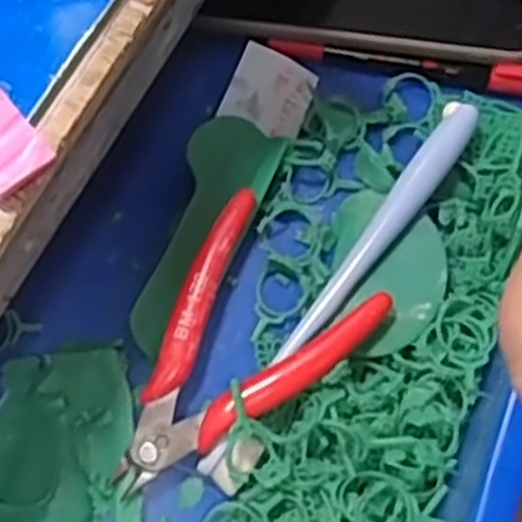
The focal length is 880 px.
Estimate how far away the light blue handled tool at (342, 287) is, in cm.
35.1
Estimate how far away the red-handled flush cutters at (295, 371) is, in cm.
34.3
